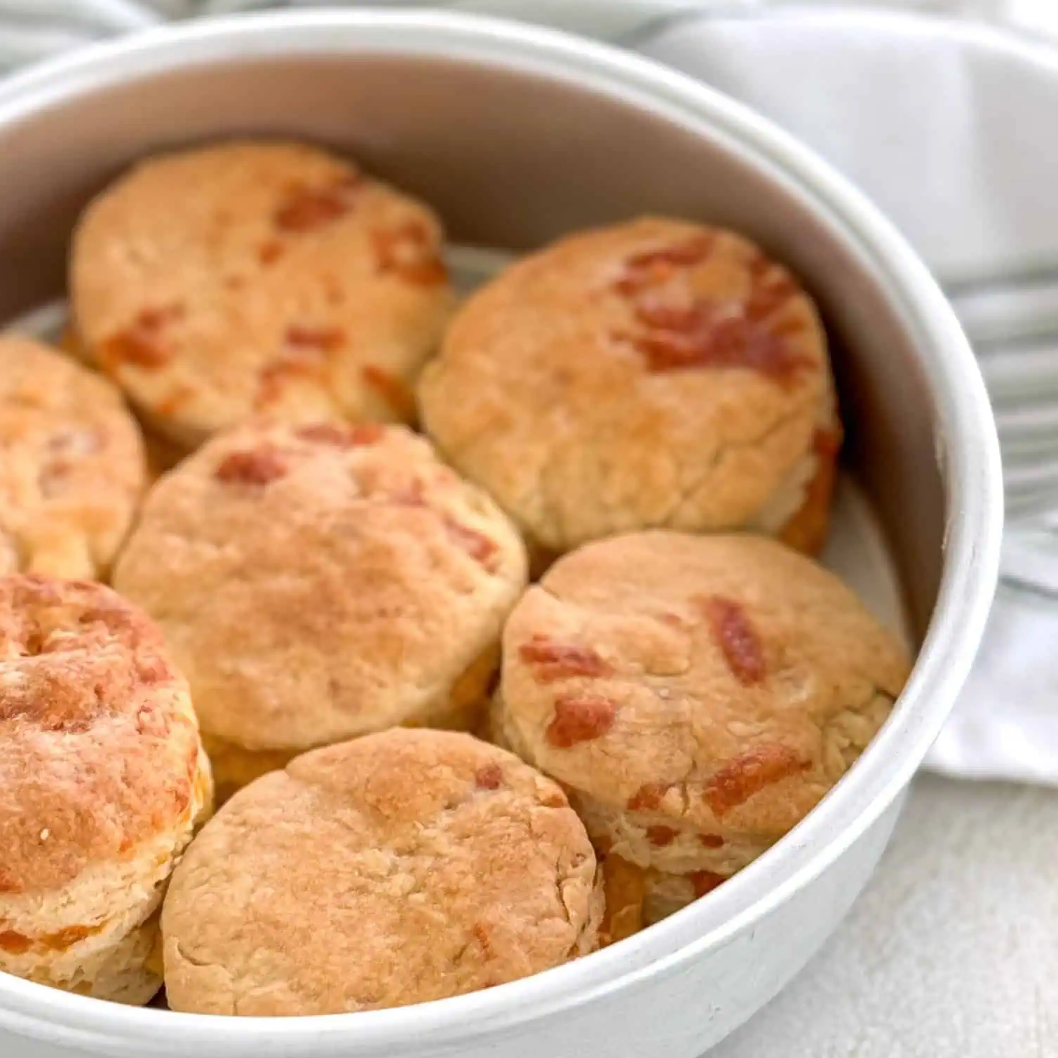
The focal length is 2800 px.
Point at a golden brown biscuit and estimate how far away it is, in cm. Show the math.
Location: (380, 882)
Opposite edges: (163, 926), (585, 838)
Size in the image = sqrt((585 - 163)^2 + (926 - 838)^2) = 431 px
Physical size ≈ 6.9 cm
Distance from the camera = focal length * physical size / size in the image = 2800 * 6.9 / 431 = 44.8 cm
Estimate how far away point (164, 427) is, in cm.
54.7
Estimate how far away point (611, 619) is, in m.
0.49
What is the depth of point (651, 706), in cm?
47.0
